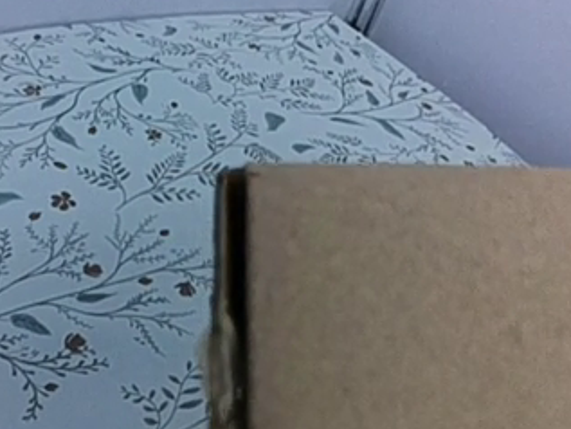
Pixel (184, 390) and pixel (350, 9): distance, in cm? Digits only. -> 66.9
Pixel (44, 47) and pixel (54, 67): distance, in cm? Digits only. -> 3.7
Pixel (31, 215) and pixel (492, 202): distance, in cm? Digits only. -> 34.3
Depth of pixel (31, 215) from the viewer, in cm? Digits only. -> 35.7
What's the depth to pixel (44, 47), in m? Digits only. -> 0.507
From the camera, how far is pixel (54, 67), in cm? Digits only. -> 48.8
